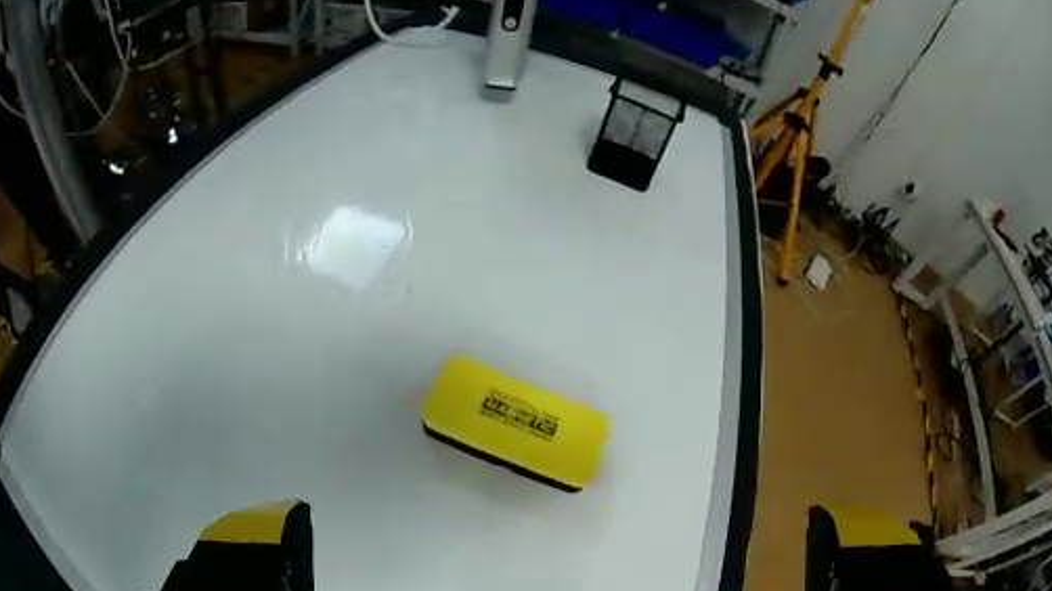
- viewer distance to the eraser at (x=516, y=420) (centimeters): 25.7
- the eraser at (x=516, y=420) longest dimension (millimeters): 111
